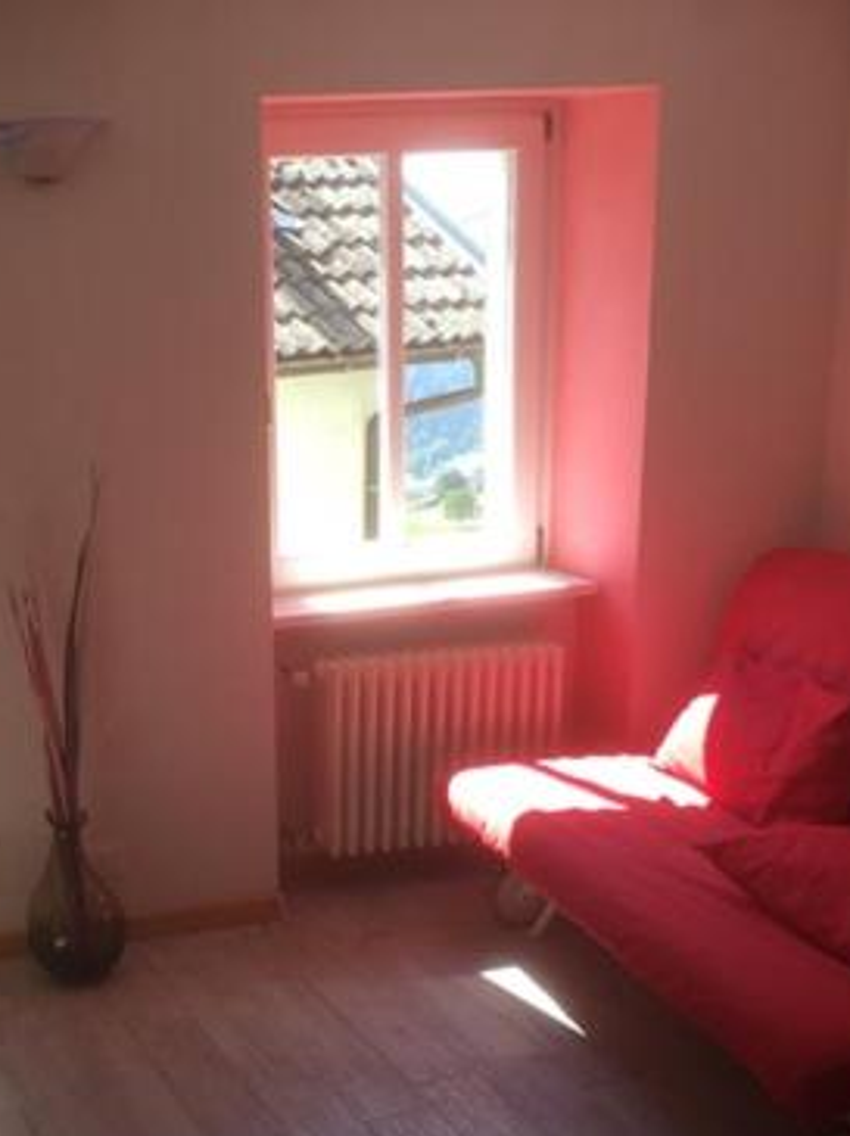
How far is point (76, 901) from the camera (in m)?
3.762
